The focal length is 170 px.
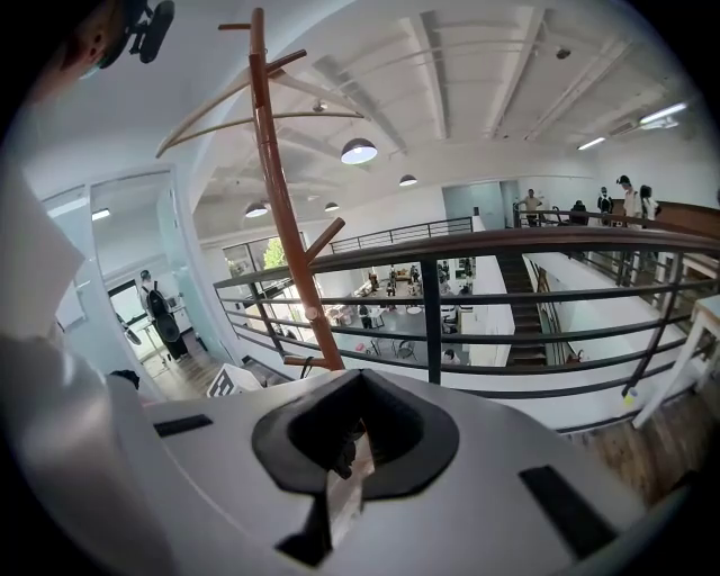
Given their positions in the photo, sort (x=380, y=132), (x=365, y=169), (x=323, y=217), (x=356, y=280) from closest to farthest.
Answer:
1. (x=380, y=132)
2. (x=365, y=169)
3. (x=323, y=217)
4. (x=356, y=280)

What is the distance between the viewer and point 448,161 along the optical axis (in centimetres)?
439.0

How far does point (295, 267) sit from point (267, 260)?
5.906 metres

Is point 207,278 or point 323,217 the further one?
point 323,217

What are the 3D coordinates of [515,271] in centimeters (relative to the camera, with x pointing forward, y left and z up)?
(354.1, -396.1, 36.9)

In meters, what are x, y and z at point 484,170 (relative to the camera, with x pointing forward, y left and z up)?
(4.109, -3.845, 3.679)

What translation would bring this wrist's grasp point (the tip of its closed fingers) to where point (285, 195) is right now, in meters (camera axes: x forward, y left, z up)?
(0.123, 0.113, 0.193)

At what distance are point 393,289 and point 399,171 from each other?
14.970 ft

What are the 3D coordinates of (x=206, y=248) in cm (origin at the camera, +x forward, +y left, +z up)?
(337.6, 401.1, 96.7)

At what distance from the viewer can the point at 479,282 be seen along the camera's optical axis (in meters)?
4.229

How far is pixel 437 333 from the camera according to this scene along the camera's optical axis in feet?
2.195

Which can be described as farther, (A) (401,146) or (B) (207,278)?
(A) (401,146)

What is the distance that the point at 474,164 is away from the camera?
4143 millimetres

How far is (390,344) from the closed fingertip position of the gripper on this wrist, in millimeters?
5260

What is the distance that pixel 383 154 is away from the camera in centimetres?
455.1

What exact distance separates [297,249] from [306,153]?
4.815m

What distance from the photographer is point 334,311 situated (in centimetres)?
717.7

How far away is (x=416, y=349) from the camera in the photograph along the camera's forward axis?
4.438 m

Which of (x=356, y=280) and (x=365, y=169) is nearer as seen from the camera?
(x=365, y=169)

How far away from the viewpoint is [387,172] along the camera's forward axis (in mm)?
5191

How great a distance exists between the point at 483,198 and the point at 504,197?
799 mm

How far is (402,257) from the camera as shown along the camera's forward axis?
0.595 metres

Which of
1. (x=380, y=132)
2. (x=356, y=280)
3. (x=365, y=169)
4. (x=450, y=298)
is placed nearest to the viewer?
(x=450, y=298)

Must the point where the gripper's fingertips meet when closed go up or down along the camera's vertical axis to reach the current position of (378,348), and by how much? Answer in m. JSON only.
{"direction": "down", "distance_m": 1.845}

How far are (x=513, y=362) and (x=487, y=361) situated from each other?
58.5 centimetres

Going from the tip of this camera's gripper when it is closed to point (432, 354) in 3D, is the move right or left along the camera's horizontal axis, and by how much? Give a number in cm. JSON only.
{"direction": "right", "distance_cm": 32.1}

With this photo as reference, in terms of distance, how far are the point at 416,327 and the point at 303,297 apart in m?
5.868
